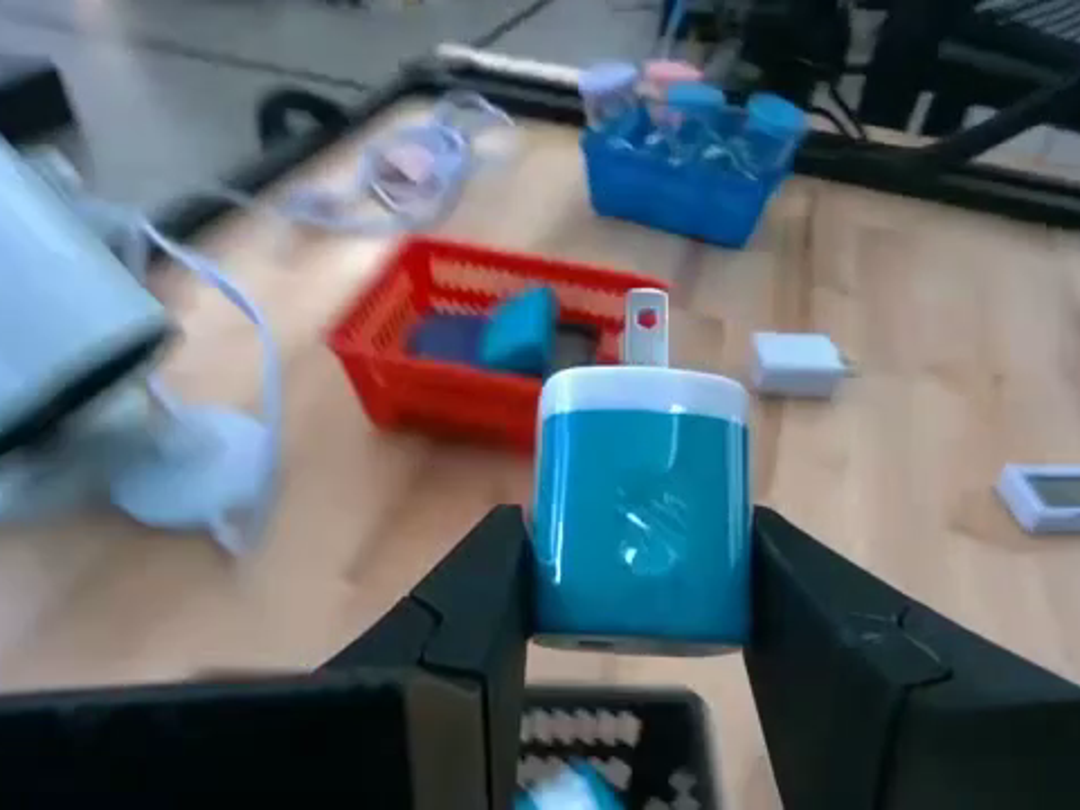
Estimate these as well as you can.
Q: From where the camera stands, is the little teal block near x=516, y=349 or the white plug block near x=799, y=367 closer?
A: little teal block
Q: How much length does the white plug block near x=799, y=367 have, in mm?
A: 53
Q: Edge to edge, how wide is the white plug block near x=799, y=367, in mm?
A: 37
Q: Could you tell me how far apart the white plug block near x=799, y=367 and the little teal block near x=516, y=349 really are, in mm?
A: 167
